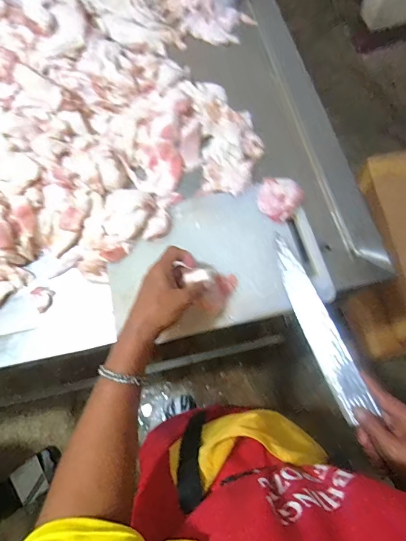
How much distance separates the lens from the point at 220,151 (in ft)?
2.076

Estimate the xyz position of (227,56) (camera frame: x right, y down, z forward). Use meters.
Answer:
(0.052, -0.456, 0.757)

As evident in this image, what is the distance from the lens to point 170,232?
600mm

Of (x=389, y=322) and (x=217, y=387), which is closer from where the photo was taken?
(x=389, y=322)

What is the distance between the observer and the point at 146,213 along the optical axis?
0.591m

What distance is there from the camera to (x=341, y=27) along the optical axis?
178.0 cm

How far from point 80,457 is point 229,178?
47.4 centimetres

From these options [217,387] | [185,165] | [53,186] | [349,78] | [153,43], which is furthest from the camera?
[349,78]

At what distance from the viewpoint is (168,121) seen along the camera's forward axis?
615 mm

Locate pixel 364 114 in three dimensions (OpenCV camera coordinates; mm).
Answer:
(860, -834, 1900)

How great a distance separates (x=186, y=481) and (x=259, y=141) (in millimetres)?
558

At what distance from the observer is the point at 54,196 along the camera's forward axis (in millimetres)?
583

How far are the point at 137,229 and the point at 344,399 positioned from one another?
396 millimetres

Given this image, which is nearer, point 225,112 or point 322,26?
point 225,112

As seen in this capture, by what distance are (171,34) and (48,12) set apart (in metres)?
0.238

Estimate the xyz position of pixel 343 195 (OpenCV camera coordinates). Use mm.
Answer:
(250, -134, 633)

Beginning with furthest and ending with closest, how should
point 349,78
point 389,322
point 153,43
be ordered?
1. point 349,78
2. point 389,322
3. point 153,43

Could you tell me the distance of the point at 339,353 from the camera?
0.496 metres

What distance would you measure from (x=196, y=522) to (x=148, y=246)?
39.3 centimetres

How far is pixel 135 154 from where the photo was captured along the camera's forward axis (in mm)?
651

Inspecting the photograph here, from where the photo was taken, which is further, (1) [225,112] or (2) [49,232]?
(1) [225,112]

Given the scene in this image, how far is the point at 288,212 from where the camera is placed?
593 millimetres

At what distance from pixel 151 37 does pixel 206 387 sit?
1.065 m
